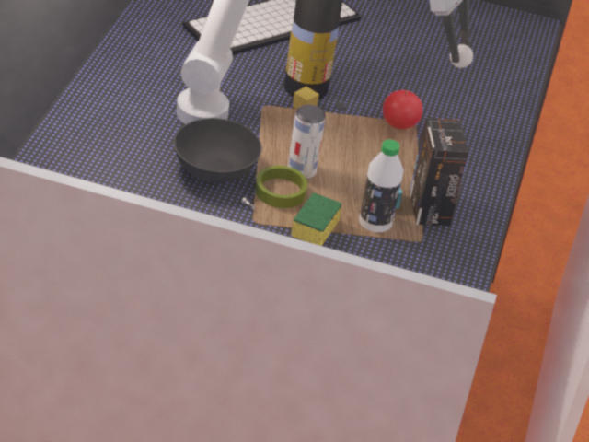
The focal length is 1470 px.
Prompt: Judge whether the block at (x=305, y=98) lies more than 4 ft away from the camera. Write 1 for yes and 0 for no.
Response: 1

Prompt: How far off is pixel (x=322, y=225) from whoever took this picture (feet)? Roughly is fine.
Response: 8 ft

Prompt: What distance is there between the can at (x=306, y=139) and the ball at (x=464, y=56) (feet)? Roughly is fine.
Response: 1 ft

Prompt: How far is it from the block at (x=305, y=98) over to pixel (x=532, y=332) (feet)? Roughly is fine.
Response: 4 ft

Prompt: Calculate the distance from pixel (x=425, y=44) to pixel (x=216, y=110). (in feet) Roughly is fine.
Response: 2 ft

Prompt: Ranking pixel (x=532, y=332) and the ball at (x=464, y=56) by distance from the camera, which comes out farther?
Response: pixel (x=532, y=332)

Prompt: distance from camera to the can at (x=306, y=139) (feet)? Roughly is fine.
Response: 9 ft

